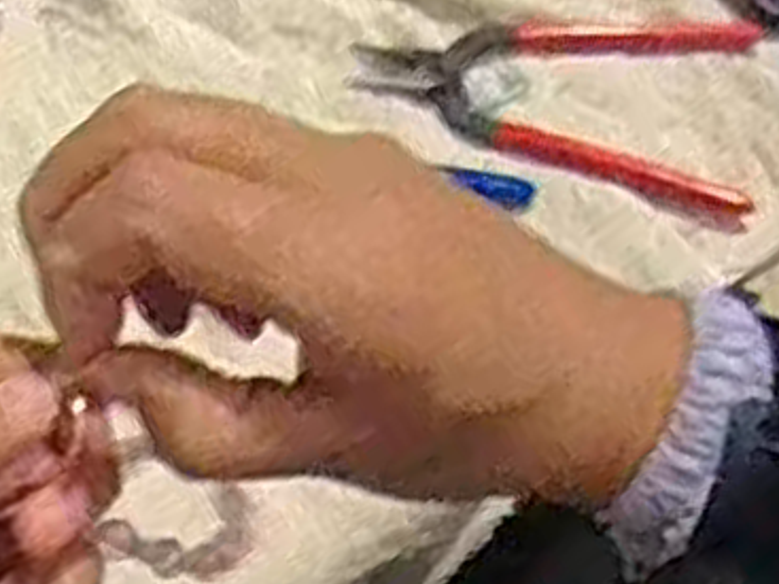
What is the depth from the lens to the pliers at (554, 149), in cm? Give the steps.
Opposite edges: (358, 49), (756, 49)
Actual size parallel to the image plane ≈ 14.4 cm
Apparent size = 756 − 358 = 398 px
Focal length ≈ 1580 px
Distance = focal length × actual size ÷ apparent size = 1580 × 14.4 ÷ 398 = 57.2 cm
